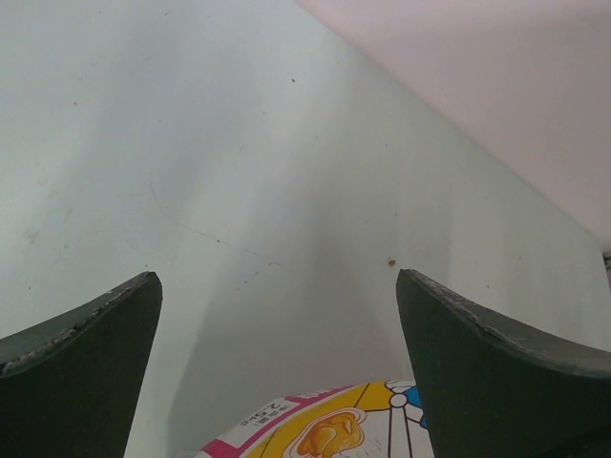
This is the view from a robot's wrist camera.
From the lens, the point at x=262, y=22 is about 0.528 m away.
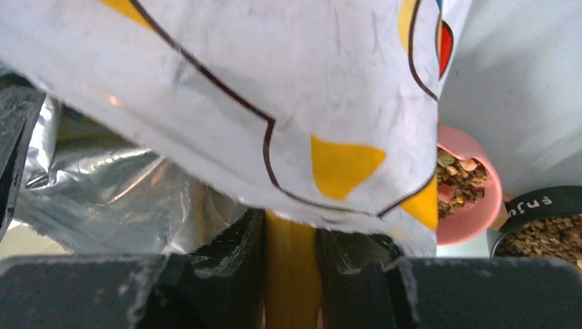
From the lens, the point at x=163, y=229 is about 0.177 m away.
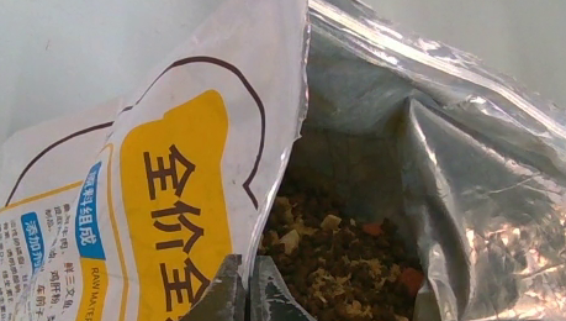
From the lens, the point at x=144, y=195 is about 0.166 m away.
